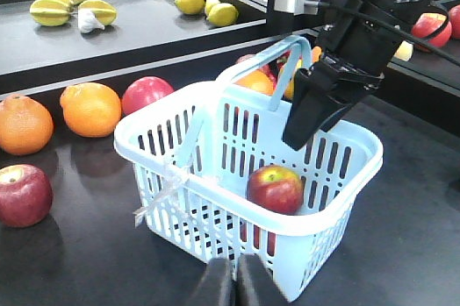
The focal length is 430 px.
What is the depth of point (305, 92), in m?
0.400
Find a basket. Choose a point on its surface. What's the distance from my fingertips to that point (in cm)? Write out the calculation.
Where the fingertips would meet: at (235, 285), depth ≈ 12.0 cm
Basket: at (220, 151), depth ≈ 63.9 cm
Forward = object depth - fingertip depth = 63.9 - 12.0 = 51.9 cm
Right of the fingertips ≈ -2.1 cm
Down from the fingertips ≈ -7.0 cm
Straight-line distance = √(forward² + right² + down²) = √(51.9² + (-2.1)² + (-7.0)²) = 52.4 cm
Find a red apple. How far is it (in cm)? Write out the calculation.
Location: (19, 195)
Edges: (9, 165), (29, 225)
Size in the image = √((29 - 9)² + (225 - 165)²) = 63 px
True size ≈ 8.4 cm
Depth = focal length × true size / size in the image = 430 × 8.4 / 63 = 57.3 cm
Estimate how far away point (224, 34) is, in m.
1.019
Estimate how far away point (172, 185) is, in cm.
42.4
